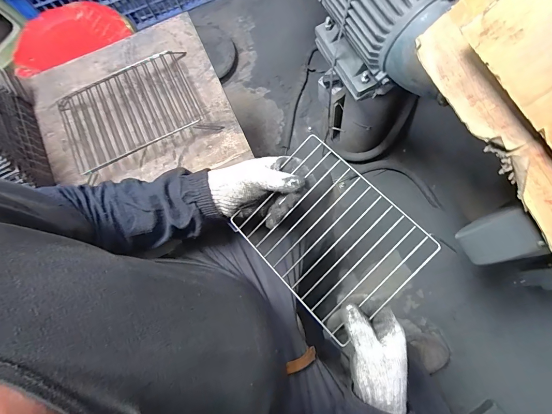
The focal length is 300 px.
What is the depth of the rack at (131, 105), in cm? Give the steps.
Edges: (69, 143), (192, 84)
Physical span ≈ 28.4 cm
Span in the image = √((192 − 69)² + (143 − 84)²) = 136 px
Depth = focal length × physical span ÷ span in the image = 300 × 28.4 ÷ 136 = 62.6 cm
